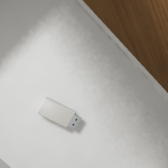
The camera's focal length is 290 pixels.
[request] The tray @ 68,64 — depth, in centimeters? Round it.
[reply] 29 cm.
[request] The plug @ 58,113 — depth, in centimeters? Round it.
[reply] 29 cm.
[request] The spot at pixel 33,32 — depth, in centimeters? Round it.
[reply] 28 cm.
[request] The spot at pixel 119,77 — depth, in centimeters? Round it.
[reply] 30 cm.
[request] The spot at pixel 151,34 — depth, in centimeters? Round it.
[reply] 29 cm.
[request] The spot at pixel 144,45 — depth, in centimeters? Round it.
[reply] 29 cm.
